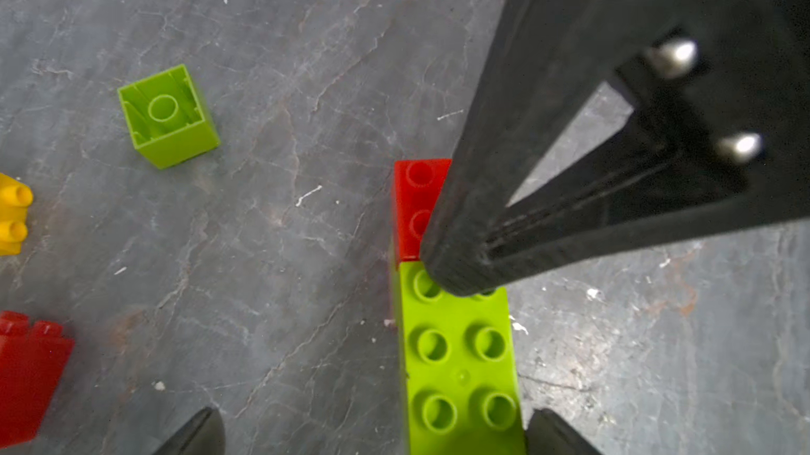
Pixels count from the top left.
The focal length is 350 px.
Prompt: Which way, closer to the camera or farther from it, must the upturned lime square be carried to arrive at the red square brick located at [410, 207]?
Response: Closer

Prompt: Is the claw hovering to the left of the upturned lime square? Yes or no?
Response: No

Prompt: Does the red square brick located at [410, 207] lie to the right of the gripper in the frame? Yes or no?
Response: Yes

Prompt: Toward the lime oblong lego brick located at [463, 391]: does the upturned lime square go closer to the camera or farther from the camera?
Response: Closer

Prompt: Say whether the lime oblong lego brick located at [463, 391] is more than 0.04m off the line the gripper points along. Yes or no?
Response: No

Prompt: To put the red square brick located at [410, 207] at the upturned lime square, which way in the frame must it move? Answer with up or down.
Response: Up

